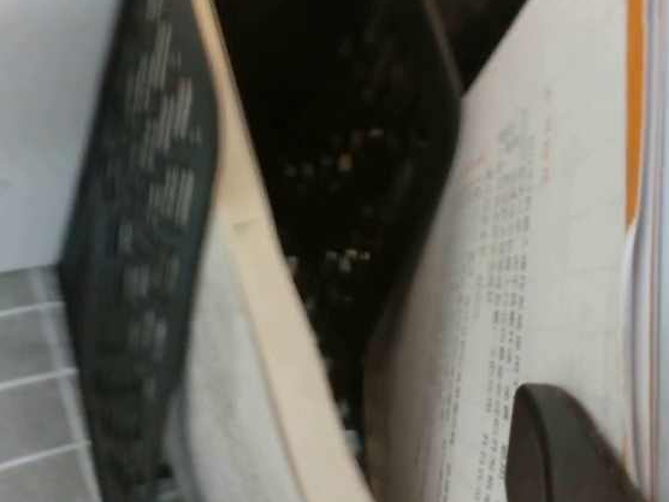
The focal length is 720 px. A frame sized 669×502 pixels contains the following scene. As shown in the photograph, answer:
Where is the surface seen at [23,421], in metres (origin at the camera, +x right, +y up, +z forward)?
(-0.179, -0.098, 0.418)

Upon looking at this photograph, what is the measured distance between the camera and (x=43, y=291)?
0.46m

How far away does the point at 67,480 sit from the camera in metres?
0.41

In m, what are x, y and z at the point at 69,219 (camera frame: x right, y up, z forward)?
(-0.157, 0.019, 0.429)

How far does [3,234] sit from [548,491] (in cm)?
40.6

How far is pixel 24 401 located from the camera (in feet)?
1.39

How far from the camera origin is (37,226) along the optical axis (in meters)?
0.43

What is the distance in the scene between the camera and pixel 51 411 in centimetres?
42.8

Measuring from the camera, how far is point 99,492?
40.9 centimetres

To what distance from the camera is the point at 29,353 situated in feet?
1.44

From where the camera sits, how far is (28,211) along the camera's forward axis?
1.354 ft

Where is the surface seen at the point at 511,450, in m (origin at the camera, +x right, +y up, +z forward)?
(0.028, -0.031, 0.114)

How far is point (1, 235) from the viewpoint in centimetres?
42.3
